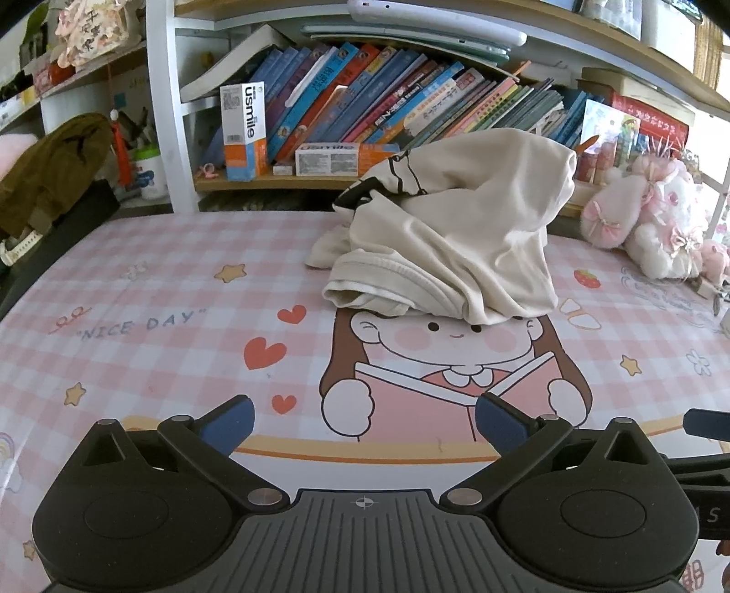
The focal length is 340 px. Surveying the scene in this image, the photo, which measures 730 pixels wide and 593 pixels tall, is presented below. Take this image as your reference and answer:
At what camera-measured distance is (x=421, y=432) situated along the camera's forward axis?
0.654ft

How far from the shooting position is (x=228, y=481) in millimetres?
61

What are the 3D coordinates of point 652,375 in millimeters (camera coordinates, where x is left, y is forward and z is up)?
(-265, 224, -59)

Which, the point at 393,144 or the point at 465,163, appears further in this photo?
the point at 393,144

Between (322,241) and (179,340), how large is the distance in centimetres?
18.2

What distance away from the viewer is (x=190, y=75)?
15.67 inches

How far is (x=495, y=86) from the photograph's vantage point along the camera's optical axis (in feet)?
1.288

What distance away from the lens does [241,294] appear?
0.297m

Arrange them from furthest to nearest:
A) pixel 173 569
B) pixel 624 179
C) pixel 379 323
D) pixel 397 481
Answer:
pixel 624 179
pixel 379 323
pixel 397 481
pixel 173 569

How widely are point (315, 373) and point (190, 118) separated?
1.556ft

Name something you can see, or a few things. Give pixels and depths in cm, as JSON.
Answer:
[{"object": "pink checked cartoon mat", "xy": [160, 329], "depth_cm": 25.7}, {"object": "crumpled cream cotton garment", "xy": [452, 247], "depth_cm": 26.6}]

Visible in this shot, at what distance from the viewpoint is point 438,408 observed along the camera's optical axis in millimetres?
213

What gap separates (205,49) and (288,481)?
657 millimetres

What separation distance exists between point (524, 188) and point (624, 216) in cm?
25.6

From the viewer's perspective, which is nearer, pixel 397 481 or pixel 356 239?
pixel 397 481

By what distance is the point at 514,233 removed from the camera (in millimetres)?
260

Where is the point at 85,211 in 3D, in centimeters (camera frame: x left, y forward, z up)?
(48.3, 41.4, 17.2)

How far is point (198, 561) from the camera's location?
0.038 meters
